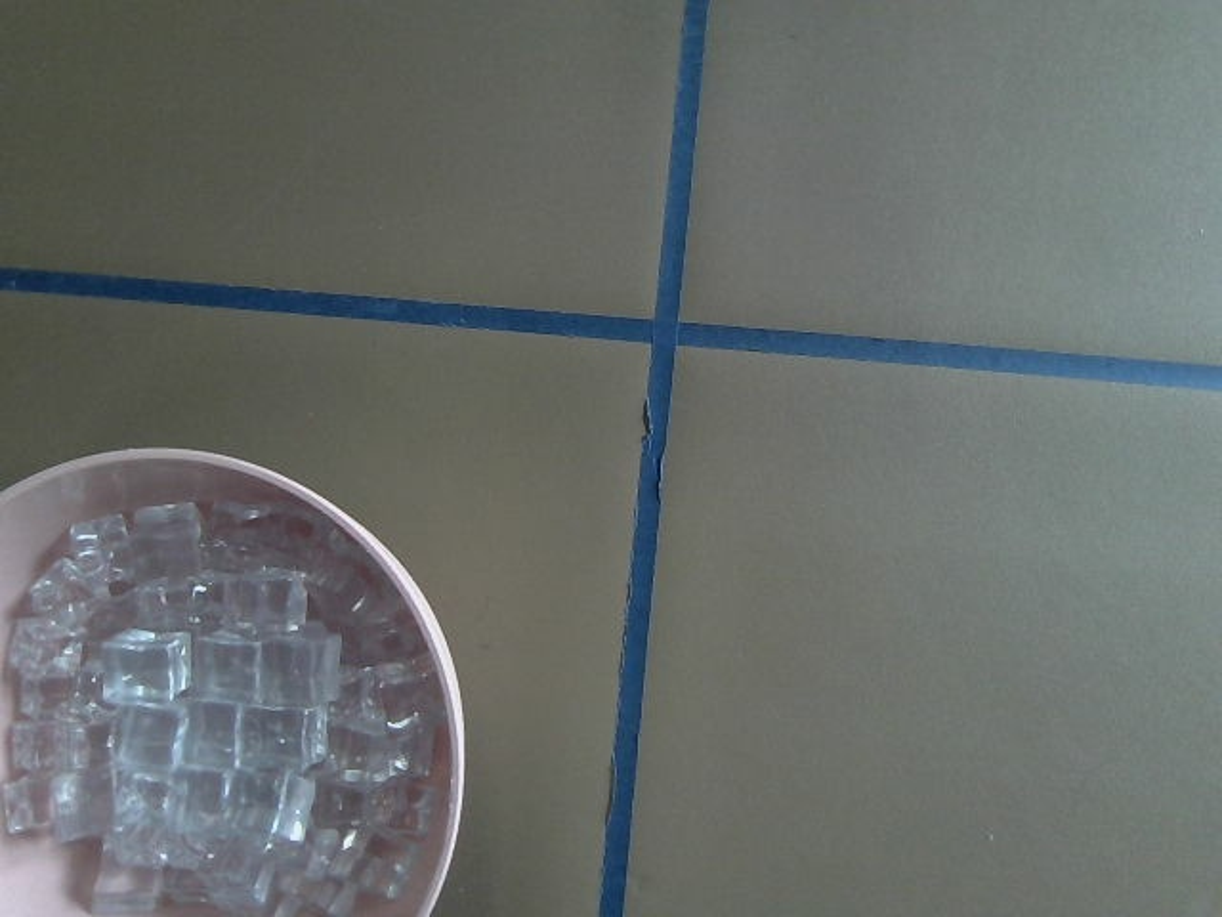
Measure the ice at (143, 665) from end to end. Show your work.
True size ≈ 3.1 cm
Edges: (104, 665), (189, 665)
Apparent size = 189 - 104 = 85 px
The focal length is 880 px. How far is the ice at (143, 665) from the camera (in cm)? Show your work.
Distance = focal length * true size / apparent size = 880 * 3.1 / 85 = 32.1 cm
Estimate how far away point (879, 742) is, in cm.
36.7
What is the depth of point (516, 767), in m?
0.373
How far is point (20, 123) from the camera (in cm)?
39.6
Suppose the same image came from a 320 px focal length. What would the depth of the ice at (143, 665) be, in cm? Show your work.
Distance = focal length * true size / apparent size = 320 * 3.1 / 85 = 11.7 cm
